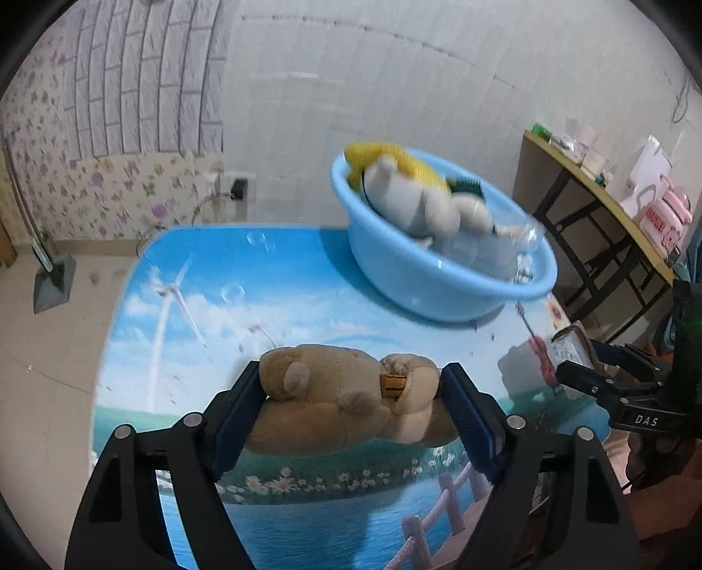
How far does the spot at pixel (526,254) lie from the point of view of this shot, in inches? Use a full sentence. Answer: Looking through the camera, the spot at pixel (526,254) is about 10.0 in away.
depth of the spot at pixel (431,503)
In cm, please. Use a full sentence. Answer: The depth of the spot at pixel (431,503) is 14.5 cm.
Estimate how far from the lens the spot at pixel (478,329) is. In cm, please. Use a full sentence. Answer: The depth of the spot at pixel (478,329) is 27.0 cm.
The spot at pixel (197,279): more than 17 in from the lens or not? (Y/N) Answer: N.
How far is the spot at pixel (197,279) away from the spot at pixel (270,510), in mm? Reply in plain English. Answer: Straight-line distance, the spot at pixel (197,279) to the spot at pixel (270,510): 209 mm.
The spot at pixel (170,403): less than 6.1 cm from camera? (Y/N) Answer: N.
